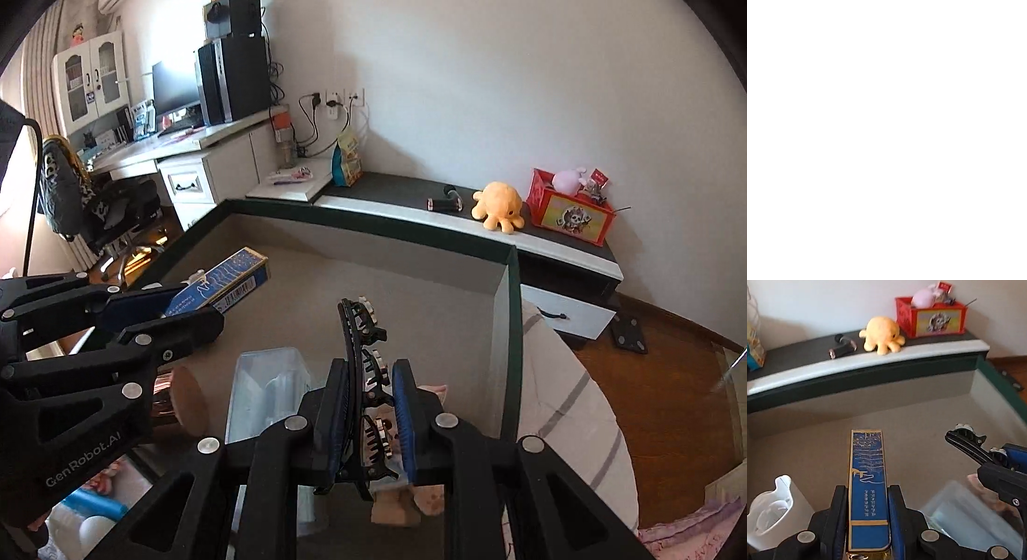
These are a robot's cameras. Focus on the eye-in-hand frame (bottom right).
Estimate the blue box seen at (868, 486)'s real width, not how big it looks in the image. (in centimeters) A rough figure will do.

2 centimeters.

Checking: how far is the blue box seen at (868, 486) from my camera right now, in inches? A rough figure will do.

4 inches.

